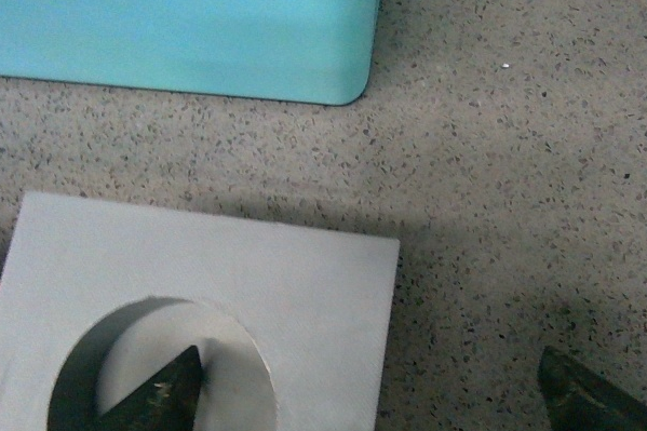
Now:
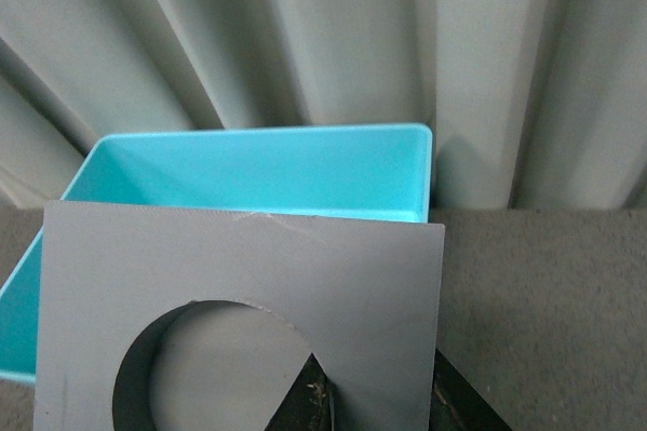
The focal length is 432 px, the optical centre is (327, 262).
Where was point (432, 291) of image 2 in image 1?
moved
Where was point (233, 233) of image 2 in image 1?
moved
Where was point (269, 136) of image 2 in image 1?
out of view
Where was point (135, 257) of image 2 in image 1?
moved
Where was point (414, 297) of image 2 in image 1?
moved
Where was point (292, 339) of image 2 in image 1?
moved
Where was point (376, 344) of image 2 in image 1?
moved
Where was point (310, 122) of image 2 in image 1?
out of view
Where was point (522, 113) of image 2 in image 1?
out of view
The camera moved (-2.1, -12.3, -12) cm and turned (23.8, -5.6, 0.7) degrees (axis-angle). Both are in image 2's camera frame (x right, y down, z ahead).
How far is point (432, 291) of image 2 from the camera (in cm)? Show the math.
Match in image 1: it moved, so can't triangulate
Depth ≈ 8.3 cm
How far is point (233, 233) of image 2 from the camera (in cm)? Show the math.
Match in image 1: it moved, so can't triangulate
Depth ≈ 8.9 cm
